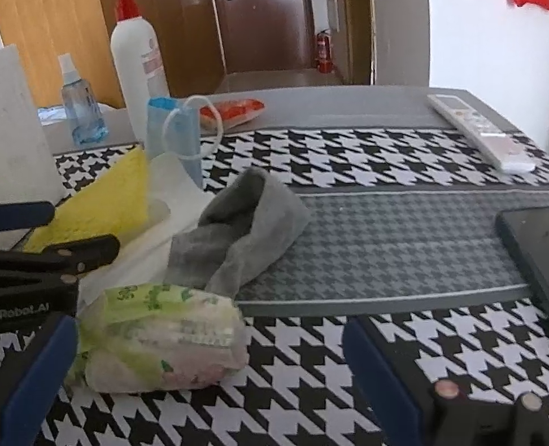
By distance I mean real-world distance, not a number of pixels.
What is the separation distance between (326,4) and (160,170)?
3746 mm

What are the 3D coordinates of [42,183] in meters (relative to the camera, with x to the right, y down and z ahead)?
(-0.208, -0.036, 0.261)

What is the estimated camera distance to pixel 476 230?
0.221 metres

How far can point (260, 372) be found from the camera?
15.2cm

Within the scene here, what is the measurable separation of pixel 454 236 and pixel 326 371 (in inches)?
5.32

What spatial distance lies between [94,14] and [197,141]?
1.350m

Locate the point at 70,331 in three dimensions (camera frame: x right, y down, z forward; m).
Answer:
(-0.064, 0.036, 0.094)

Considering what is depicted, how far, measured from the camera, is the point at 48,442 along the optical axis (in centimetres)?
11.3

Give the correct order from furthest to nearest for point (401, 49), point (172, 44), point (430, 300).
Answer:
point (172, 44)
point (401, 49)
point (430, 300)

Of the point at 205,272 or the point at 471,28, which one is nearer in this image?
the point at 205,272

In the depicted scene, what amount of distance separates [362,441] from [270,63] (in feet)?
12.816

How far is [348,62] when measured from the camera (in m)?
2.612

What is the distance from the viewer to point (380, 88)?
0.481m

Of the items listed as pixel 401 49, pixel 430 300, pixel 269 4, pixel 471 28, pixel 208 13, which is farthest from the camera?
pixel 269 4

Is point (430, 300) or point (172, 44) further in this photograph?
point (172, 44)

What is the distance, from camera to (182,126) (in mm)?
216

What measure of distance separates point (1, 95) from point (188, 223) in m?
0.191

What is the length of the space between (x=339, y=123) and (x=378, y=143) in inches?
2.40

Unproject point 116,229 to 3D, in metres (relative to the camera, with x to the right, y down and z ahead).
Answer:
(-0.093, 0.004, 0.190)

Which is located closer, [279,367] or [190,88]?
[279,367]

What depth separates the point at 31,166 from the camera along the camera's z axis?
245 mm

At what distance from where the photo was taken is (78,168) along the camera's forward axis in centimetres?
34.7

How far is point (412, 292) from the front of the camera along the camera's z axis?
0.185 meters
